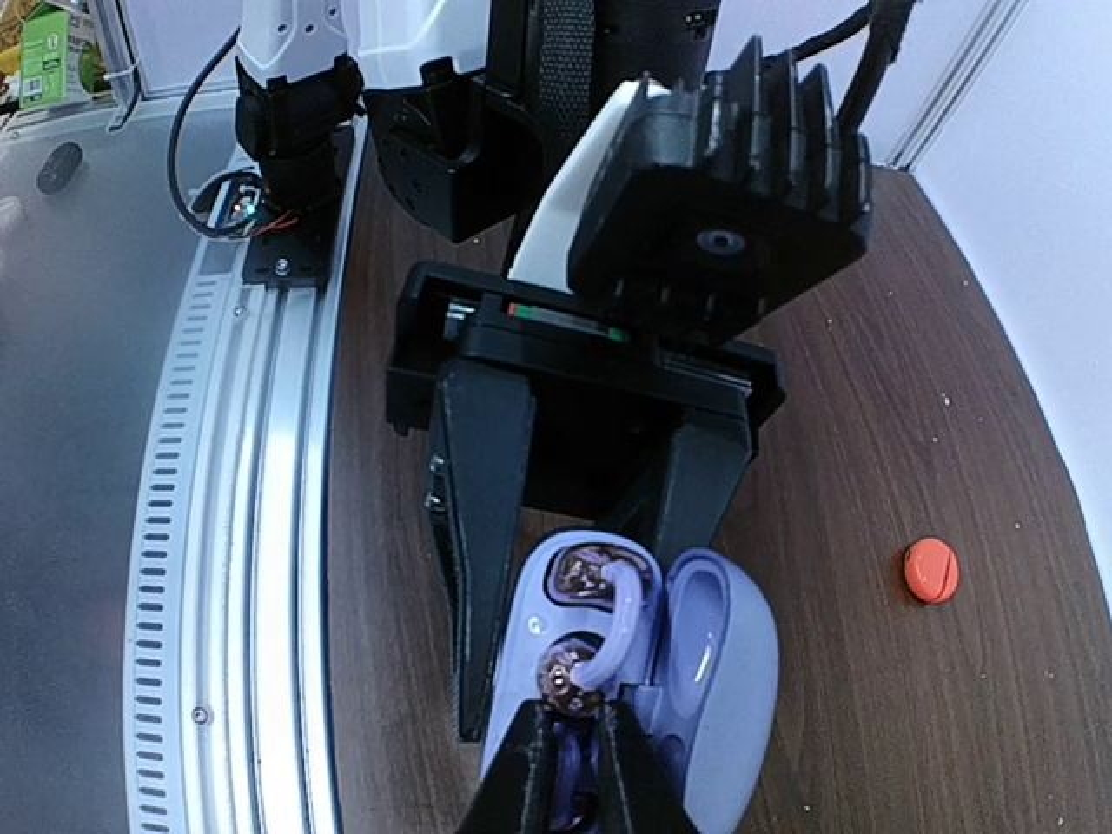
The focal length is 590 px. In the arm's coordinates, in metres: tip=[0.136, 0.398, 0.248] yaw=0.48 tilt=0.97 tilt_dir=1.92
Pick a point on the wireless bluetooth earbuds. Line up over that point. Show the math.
Wireless bluetooth earbuds: pixel (603, 628)
Spot straight below the gripper: (574, 729)
Offset right in the picture: about 0.005 m
Offset up in the picture: about 0.018 m
Picture right, in the arm's axes = (cos(yaw), sin(yaw)) = (cos(0.48), sin(0.48)) = (0.887, 0.462)
Picture up, in the arm's axes = (-sin(yaw), cos(yaw)) = (-0.462, 0.887)
Move = offset right * picture right + offset up * picture up = 0.005 * (0.887, 0.462) + 0.018 * (-0.462, 0.887) = (-0.004, 0.018) m
New position = tip + move = (0.136, 0.398) + (-0.004, 0.018) = (0.132, 0.416) m
Distance to move = sqrt((-0.004)^2 + 0.018^2) = 0.018 m
Lined up to begin with (within 0.02 m)? 0.018 < 0.02, so yes
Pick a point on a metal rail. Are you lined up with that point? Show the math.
Metal rail: pixel (228, 574)
Spot straight below the gripper: (574, 729)
Offset right in the picture: about -0.161 m
Offset up in the picture: about 0.075 m
Picture right, in the arm's axes = (cos(yaw), sin(yaw)) = (cos(0.48), sin(0.48)) = (0.887, 0.462)
Picture up, in the arm's axes = (-sin(yaw), cos(yaw)) = (-0.462, 0.887)
Move = offset right * picture right + offset up * picture up = -0.161 * (0.887, 0.462) + 0.075 * (-0.462, 0.887) = (-0.177, -0.008) m
New position = tip + move = (0.136, 0.398) + (-0.177, -0.008) = (-0.041, 0.390) m
Distance to move = sqrt((-0.177)^2 + (-0.008)^2) = 0.177 m
Lined up (within 0.02 m)? 0.177 >= 0.02, so no
